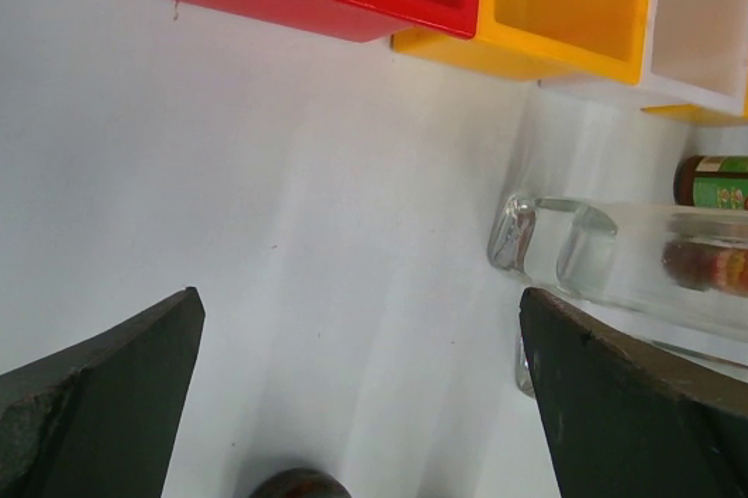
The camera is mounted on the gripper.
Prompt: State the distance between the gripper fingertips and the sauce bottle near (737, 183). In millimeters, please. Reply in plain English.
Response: approx 411 mm

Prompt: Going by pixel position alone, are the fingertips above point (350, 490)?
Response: yes

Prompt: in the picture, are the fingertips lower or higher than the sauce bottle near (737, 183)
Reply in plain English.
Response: In the picture, the fingertips appear lower than the sauce bottle near (737, 183).

